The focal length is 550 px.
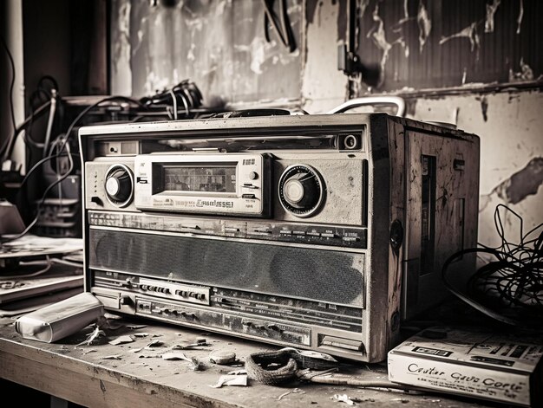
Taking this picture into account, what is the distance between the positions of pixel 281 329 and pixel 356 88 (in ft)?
2.88

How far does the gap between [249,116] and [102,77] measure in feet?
4.39

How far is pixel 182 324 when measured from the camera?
1000 millimetres

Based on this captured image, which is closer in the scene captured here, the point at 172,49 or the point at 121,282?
the point at 121,282

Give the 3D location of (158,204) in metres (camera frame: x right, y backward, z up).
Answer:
(-0.21, -1.03, 0.00)

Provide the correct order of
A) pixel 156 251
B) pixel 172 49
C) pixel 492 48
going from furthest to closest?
pixel 172 49 > pixel 492 48 > pixel 156 251

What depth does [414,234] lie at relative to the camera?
2.93 feet

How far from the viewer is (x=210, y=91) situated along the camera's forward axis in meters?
1.85

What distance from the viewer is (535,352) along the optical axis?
2.50 feet

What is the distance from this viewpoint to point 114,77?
208 cm

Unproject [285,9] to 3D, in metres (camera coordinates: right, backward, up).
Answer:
(0.04, -1.66, 0.59)

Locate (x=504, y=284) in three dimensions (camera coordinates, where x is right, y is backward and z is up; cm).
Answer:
(52, -123, -18)

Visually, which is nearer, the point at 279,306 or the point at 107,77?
the point at 279,306

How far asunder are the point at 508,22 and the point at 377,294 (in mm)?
853

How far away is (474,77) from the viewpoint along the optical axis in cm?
135

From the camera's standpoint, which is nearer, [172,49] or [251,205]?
[251,205]

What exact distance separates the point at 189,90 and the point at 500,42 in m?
0.94

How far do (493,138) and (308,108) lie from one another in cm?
53

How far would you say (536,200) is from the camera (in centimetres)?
130

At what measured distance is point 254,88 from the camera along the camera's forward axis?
5.72 ft

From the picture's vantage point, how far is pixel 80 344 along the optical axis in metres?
0.95

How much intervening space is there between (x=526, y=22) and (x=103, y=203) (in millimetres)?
1037

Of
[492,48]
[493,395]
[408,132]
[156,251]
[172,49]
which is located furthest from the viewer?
[172,49]
